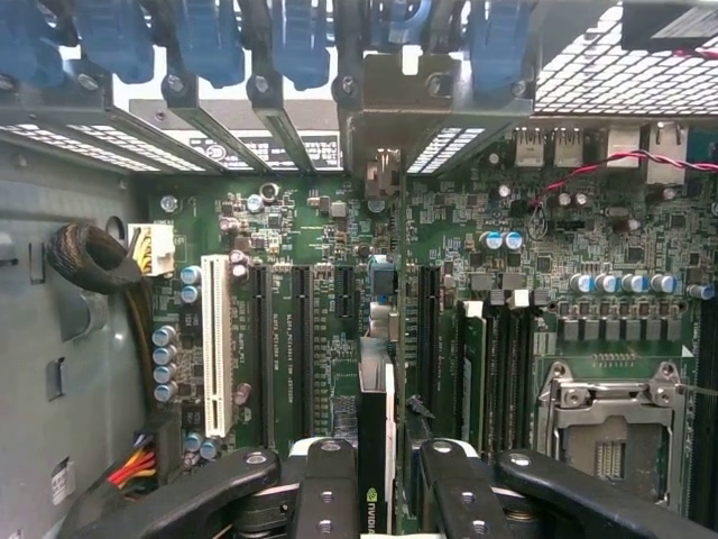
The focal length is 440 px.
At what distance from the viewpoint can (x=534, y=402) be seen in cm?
22.1

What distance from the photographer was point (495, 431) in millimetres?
221

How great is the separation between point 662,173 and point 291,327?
17.9cm

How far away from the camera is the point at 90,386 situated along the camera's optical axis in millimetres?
178

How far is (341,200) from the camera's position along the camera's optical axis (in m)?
0.214

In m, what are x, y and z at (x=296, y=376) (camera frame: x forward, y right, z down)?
(0.218, -0.030, 0.050)

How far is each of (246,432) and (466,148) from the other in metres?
0.169

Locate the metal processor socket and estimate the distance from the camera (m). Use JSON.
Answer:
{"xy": [611, 427], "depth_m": 0.222}

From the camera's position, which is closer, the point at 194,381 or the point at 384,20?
the point at 384,20

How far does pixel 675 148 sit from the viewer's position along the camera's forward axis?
0.608ft

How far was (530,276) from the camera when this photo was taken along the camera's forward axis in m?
0.218

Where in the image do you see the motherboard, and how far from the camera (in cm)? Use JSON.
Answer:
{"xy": [303, 236], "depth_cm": 21.5}

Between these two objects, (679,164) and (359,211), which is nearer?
(679,164)

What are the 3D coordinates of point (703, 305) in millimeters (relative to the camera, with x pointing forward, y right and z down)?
(220, 175, 16)

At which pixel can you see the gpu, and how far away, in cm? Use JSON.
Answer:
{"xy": [375, 411], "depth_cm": 12.3}

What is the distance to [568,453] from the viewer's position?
22.2 cm

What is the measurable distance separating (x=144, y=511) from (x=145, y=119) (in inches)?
3.76

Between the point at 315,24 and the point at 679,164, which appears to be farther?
the point at 679,164

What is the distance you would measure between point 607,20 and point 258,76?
0.266 feet

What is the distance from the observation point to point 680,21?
0.076m
